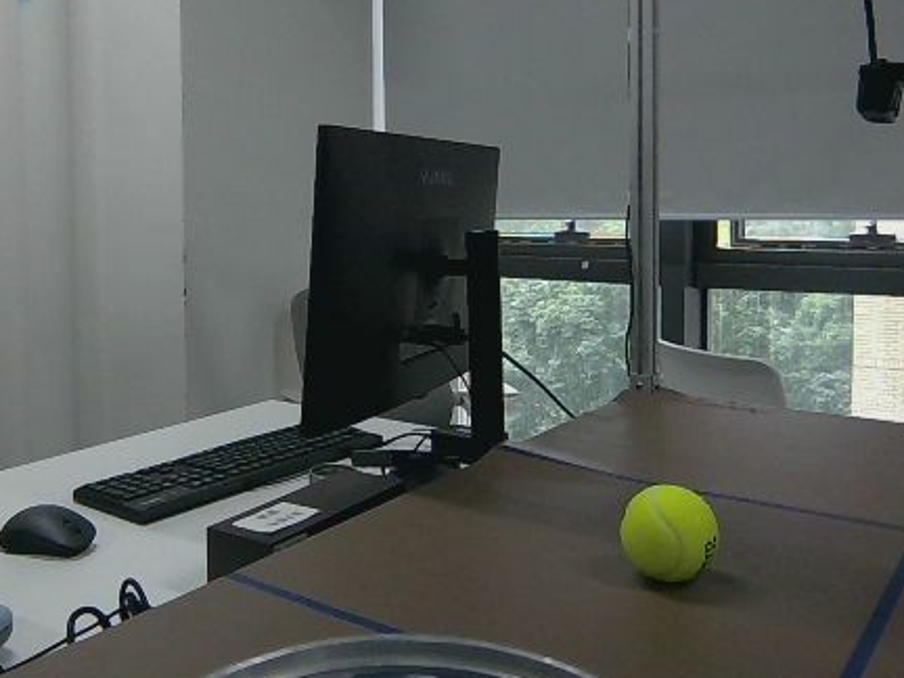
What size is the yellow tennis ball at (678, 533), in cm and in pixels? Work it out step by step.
Physical size ≈ 6.7 cm
Opposite edges: (620, 533), (718, 533)
Apparent size = 718 − 620 = 98 px
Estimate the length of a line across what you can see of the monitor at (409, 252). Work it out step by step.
Physical size ≈ 31.0 cm
Opposite edges: (404, 400), (414, 137)
Apparent size = √((414 − 404)² + (400 − 137)²) = 263 px
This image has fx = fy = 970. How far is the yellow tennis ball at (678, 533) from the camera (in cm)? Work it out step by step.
Depth = focal length × physical size ÷ apparent size = 970 × 6.7 ÷ 98 = 66.3 cm
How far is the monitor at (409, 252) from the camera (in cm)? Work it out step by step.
Depth = focal length × physical size ÷ apparent size = 970 × 31.0 ÷ 263 = 114.3 cm
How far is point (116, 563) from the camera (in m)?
0.992
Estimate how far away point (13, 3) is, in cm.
250.1
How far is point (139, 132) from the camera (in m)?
2.376
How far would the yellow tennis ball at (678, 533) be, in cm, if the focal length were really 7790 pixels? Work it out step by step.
Depth = focal length × physical size ÷ apparent size = 7790 × 6.7 ÷ 98 = 532.6 cm
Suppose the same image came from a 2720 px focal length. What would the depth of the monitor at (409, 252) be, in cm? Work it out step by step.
Depth = focal length × physical size ÷ apparent size = 2720 × 31.0 ÷ 263 = 320.6 cm
